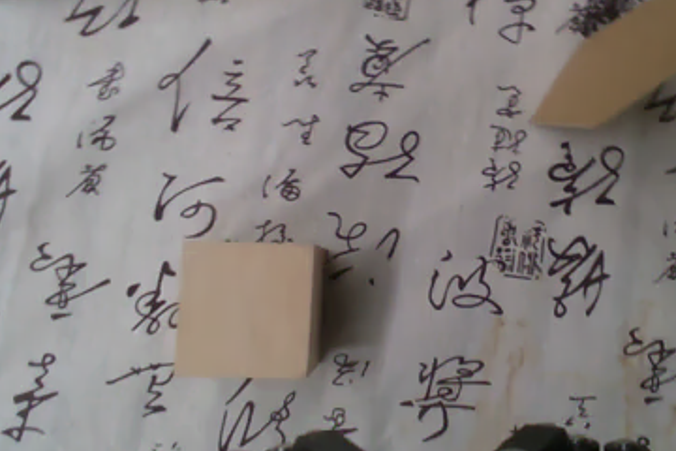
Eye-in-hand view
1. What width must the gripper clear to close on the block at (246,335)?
A gripper closing on the block at (246,335) needs an opening of about 6.2 cm.
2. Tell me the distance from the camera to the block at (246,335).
From the viewpoint of this photo, the block at (246,335) is 38.3 cm away.
